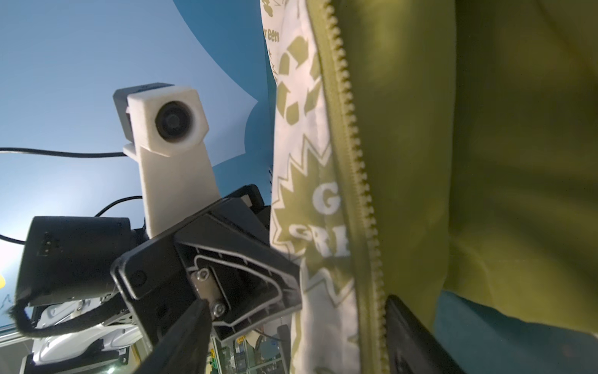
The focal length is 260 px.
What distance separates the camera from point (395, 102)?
8.3cm

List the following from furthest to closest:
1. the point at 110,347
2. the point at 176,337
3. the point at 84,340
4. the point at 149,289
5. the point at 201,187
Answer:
the point at 110,347
the point at 84,340
the point at 201,187
the point at 149,289
the point at 176,337

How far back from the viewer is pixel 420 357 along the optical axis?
0.073 m

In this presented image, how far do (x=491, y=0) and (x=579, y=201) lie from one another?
3.02 inches

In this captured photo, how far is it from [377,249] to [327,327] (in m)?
0.031

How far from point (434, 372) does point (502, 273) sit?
0.225 feet

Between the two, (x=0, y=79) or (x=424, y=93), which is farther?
(x=0, y=79)

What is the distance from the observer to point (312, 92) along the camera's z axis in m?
0.079

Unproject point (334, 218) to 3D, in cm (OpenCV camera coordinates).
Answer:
(1.1, 0.9, 8.4)

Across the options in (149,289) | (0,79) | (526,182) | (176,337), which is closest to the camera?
(176,337)

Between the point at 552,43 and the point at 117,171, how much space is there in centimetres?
71.4

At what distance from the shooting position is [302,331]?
99 millimetres

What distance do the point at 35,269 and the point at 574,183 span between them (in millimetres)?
265

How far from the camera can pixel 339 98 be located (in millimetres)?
77

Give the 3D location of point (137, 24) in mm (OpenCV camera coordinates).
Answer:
(-332, -313, 490)

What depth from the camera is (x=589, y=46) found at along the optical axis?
76 millimetres

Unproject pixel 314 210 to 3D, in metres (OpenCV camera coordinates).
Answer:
(0.005, 0.007, 0.089)

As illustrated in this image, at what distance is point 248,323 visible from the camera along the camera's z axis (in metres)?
0.131

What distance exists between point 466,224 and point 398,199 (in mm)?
51

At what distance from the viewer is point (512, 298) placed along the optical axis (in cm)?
11.1

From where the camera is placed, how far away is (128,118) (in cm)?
12.9

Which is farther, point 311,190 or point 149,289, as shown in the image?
point 149,289

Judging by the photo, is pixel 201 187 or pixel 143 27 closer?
pixel 201 187
